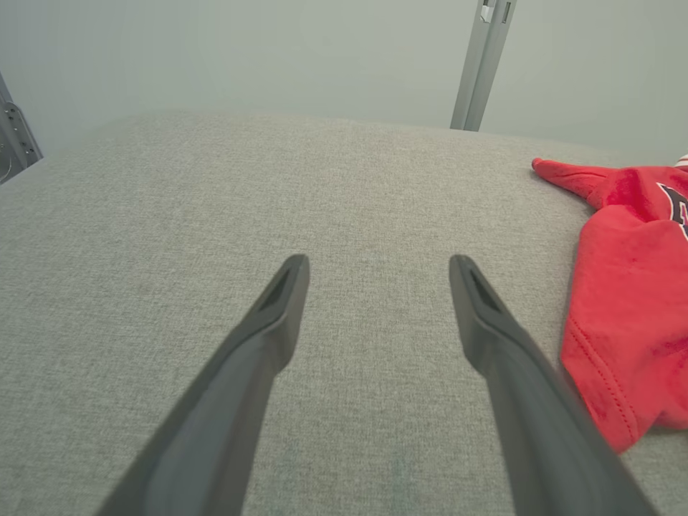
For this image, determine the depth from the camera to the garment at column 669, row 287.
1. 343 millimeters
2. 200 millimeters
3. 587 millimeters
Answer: 2.
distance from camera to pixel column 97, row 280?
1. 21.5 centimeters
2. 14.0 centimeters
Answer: 1.
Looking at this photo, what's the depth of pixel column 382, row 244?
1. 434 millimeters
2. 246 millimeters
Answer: 2.
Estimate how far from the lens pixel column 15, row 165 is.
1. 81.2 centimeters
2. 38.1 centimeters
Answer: 1.
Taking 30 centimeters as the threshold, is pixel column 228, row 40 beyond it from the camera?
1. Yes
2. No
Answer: 1.
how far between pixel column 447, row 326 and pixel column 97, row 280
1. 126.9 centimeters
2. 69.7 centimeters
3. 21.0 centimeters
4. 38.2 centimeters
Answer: 3.
